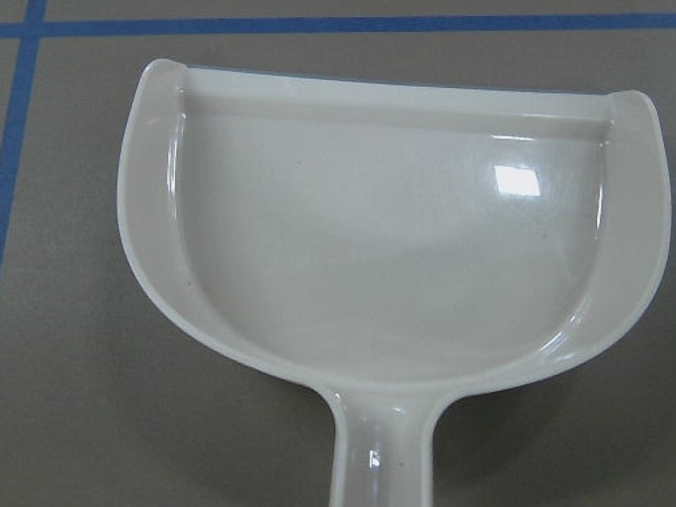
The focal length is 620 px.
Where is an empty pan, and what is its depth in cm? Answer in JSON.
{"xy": [397, 247], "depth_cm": 27.0}
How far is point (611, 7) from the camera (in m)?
0.341
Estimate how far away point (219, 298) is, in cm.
25.7
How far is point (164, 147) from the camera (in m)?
0.278
